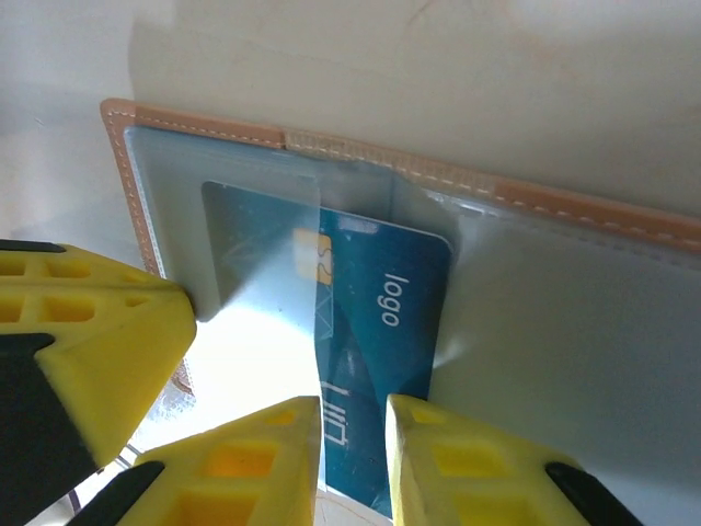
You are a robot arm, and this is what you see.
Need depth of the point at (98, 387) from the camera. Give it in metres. 0.090
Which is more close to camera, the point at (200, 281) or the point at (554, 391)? point at (554, 391)
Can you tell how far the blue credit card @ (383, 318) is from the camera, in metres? 0.087
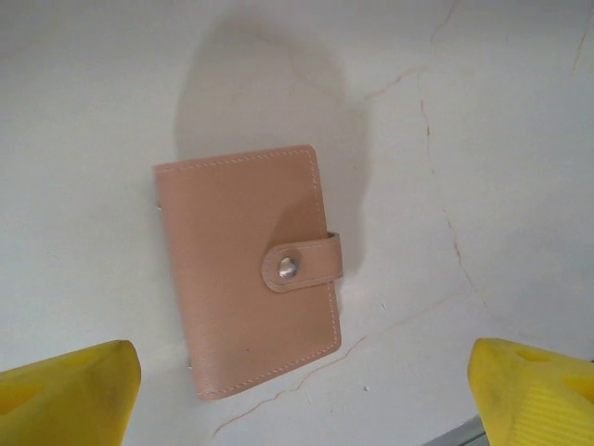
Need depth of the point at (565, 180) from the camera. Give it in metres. 0.249
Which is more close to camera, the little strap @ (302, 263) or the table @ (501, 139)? little strap
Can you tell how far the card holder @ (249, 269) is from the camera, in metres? 0.161
